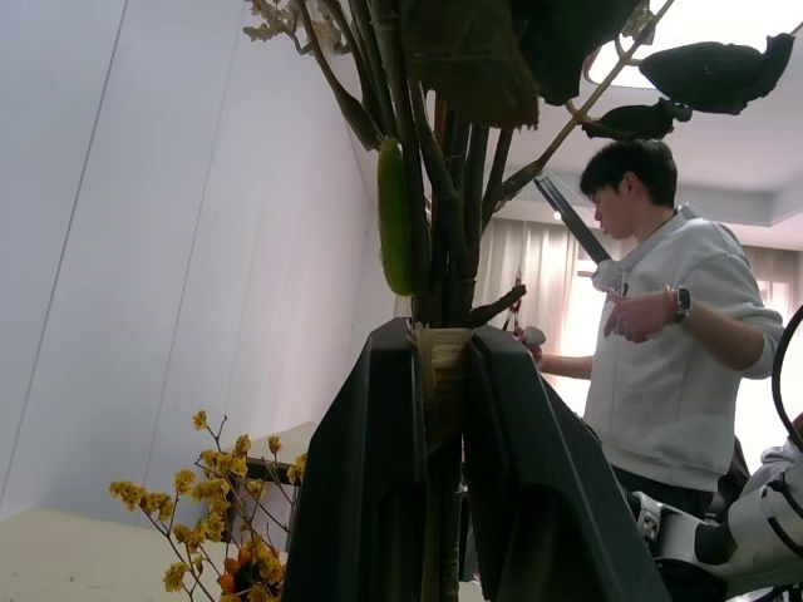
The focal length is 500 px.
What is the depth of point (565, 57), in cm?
9.0
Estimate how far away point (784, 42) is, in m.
0.131
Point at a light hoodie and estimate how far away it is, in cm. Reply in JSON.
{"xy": [661, 398], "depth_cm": 105.0}
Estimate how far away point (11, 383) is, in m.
0.677
